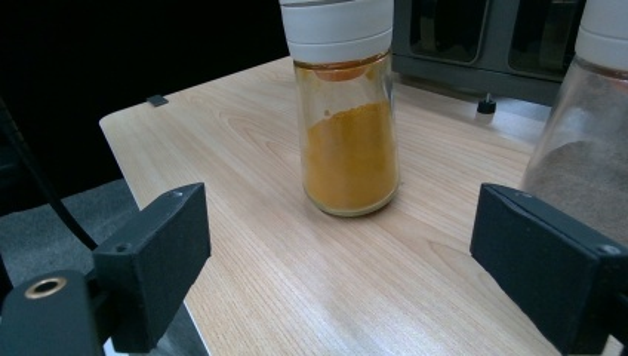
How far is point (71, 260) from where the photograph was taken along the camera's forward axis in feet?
3.39

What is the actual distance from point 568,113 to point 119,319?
0.16m

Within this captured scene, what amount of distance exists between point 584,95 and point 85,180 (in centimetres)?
131.4

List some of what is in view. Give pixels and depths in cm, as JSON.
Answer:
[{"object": "orange spice jar", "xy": [348, 149], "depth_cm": 18.4}, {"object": "smooth white plastic cap", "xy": [336, 25], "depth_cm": 14.6}]

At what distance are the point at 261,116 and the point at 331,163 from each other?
0.651 ft

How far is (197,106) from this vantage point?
42.3 cm

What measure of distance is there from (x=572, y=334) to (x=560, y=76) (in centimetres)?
24.5

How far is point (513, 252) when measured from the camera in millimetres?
81

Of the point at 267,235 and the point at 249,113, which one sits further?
the point at 249,113

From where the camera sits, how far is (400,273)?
0.548 ft

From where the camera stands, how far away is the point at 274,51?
130.2 cm

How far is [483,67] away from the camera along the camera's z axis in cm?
28.1

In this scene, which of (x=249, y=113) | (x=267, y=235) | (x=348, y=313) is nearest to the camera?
(x=348, y=313)

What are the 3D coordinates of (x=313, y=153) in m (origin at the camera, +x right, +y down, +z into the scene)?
(0.000, -0.015, 0.193)

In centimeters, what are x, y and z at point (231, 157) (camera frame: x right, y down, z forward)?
(-7.4, -1.9, 29.3)

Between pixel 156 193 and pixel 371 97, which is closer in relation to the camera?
pixel 371 97

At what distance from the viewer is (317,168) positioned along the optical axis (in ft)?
0.65

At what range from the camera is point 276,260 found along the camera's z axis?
188mm
